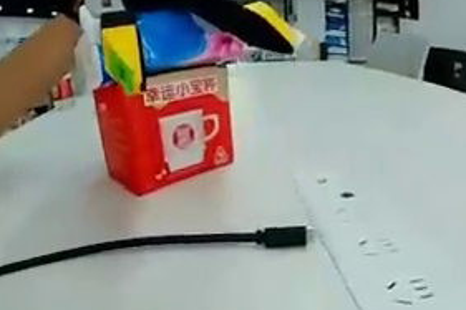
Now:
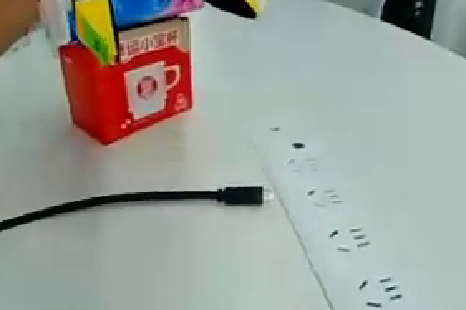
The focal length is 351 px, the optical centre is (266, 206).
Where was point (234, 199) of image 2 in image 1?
[275, 241]
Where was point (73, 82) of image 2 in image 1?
[108, 130]
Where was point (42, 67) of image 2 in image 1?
[85, 126]
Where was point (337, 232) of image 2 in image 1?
[396, 284]
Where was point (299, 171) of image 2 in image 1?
[349, 221]
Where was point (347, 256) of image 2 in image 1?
[408, 308]
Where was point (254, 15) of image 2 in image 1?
[291, 51]
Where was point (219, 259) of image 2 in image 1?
out of view
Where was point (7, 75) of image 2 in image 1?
[50, 132]
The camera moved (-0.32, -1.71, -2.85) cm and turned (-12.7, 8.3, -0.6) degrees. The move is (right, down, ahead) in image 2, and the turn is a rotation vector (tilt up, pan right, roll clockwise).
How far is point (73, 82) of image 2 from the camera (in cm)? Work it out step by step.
In image 1: (108, 130)
Lens distortion: too large to triangulate
Depth ≈ 28.6 cm
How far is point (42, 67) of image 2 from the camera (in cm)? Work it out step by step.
In image 1: (85, 126)
Lens distortion: too large to triangulate
Depth ≈ 51.4 cm
